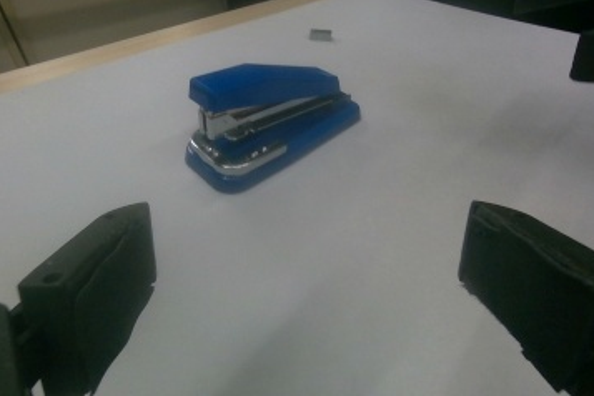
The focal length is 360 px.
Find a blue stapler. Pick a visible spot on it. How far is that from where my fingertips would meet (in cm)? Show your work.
Where the fingertips would meet: pixel (300, 220), depth ≈ 11.4 cm
Blue stapler: pixel (275, 108), depth ≈ 23.6 cm
Ahead = object depth − fingertip depth = 23.6 − 11.4 = 12.2 cm
Right of the fingertips ≈ -0.6 cm
Down from the fingertips ≈ -6.5 cm
Total distance = √(ahead² + right² + down²) = √(12.2² + (-0.6)² + (-6.5)²) = 13.8 cm
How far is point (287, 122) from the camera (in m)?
0.243
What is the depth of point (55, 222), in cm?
20.3
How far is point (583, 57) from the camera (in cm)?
21.1
